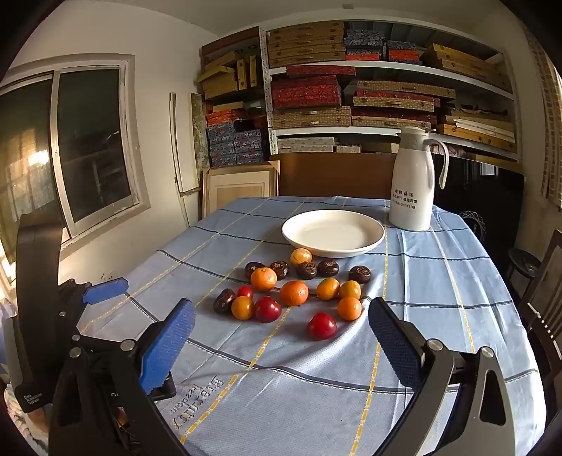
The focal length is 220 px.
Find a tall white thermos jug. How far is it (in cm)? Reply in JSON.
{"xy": [412, 189], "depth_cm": 51.1}
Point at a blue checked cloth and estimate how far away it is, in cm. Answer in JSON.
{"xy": [258, 388], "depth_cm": 20.9}
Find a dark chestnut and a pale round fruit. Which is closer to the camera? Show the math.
Dark chestnut: at (328, 268), depth ≈ 40.5 cm
Pale round fruit: at (326, 290), depth ≈ 34.1 cm
Depths: 34.1 < 40.5
Closer: pale round fruit
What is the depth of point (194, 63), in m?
1.30
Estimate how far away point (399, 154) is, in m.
0.53
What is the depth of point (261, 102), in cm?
175.3
